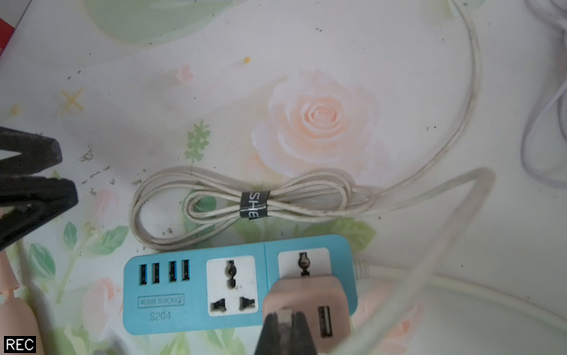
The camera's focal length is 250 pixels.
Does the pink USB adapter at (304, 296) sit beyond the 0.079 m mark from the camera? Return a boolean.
True

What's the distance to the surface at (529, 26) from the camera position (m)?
From the lens, the surface at (529, 26) is about 0.205 m away.

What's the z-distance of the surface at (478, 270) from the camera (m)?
The range from the camera to the surface at (478, 270) is 0.173 m.

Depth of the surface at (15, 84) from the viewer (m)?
The camera is separated from the surface at (15, 84) by 0.258 m.

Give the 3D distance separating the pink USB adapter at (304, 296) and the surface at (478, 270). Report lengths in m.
The distance from the pink USB adapter at (304, 296) to the surface at (478, 270) is 0.143 m.

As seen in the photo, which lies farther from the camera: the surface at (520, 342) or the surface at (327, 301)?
Between the surface at (520, 342) and the surface at (327, 301), the greater distance from the camera belongs to the surface at (520, 342).

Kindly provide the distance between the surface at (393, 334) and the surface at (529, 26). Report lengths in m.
In the real scene, the surface at (393, 334) and the surface at (529, 26) are separated by 0.255 m, point to point.

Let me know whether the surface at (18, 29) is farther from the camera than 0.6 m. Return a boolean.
False

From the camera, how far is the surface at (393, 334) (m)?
The range from the camera to the surface at (393, 334) is 0.171 m.

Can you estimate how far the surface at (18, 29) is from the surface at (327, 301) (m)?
The distance from the surface at (327, 301) to the surface at (18, 29) is 0.402 m.

